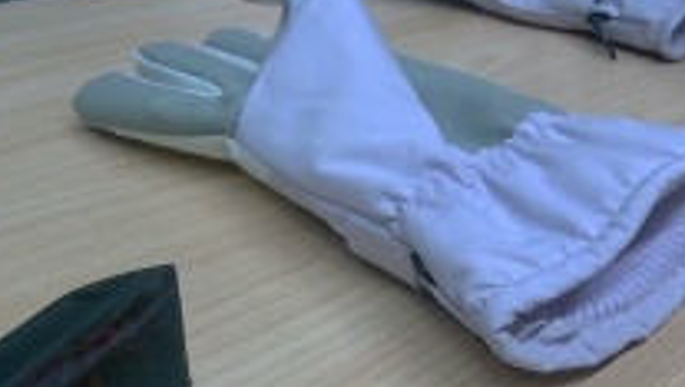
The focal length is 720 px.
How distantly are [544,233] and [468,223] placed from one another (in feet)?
0.064

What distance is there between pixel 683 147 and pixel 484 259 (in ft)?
0.224

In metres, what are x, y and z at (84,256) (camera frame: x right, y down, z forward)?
(-0.078, 0.020, 0.238)

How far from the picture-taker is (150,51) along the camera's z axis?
336mm

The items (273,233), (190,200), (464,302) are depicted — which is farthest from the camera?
(190,200)

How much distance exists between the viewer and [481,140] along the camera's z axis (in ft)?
0.768

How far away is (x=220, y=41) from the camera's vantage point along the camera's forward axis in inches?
13.47

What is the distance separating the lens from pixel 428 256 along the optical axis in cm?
17.8

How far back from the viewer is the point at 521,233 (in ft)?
0.582

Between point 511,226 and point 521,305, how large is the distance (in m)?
0.031

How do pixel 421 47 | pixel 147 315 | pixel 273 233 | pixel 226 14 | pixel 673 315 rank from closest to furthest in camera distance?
1. pixel 147 315
2. pixel 673 315
3. pixel 273 233
4. pixel 421 47
5. pixel 226 14

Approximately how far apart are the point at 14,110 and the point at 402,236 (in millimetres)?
219

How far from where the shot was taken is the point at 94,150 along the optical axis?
0.302 metres

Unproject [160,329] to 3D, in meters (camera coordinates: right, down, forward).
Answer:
(-0.020, 0.015, 0.084)

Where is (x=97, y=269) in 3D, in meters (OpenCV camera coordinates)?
(-0.072, 0.024, 0.231)

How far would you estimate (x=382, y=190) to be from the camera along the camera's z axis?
0.658 ft

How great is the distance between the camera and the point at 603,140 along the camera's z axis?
19.6 centimetres

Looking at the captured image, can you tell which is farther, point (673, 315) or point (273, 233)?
point (273, 233)

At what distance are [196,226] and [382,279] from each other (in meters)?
0.069

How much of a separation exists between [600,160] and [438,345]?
2.62 inches

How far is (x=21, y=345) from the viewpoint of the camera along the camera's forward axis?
73mm

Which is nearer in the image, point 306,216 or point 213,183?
point 306,216

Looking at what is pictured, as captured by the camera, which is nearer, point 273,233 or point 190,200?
point 273,233
